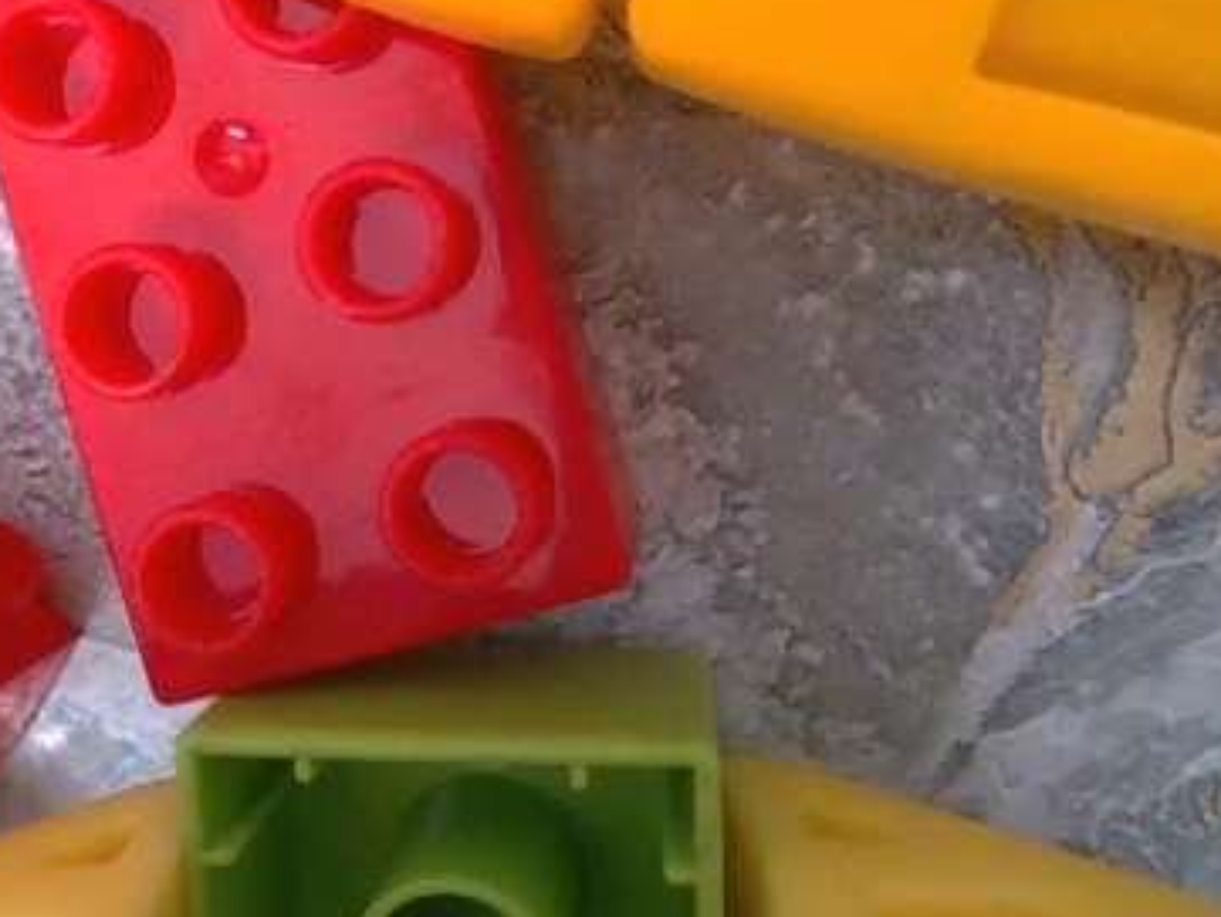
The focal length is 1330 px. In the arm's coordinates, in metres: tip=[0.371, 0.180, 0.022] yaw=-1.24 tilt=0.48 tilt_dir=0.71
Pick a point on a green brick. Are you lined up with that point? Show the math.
Green brick: pixel (458, 861)
Going straight down, the gripper lands at: (466, 830)
Error right in the picture ≈ 0.003 m
Error up in the picture ≈ 0.004 m
Picture right, in the arm's axes = (cos(yaw), sin(yaw)) = (cos(-1.24), sin(-1.24)) = (0.325, -0.946)
Picture up, in the arm's axes = (-sin(yaw), cos(yaw)) = (0.946, 0.325)
Move = error right × picture right + error up × picture up = 0.003 × (0.325, -0.946) + 0.004 × (0.946, 0.325) = (0.005, -0.002) m
New position = tip + move = (0.371, 0.180) + (0.005, -0.002) = (0.376, 0.178) m
Distance to move = √(0.005² + (-0.002)²) = 0.005 m
Lined up (within 0.02 m)? 0.005 < 0.02, so yes
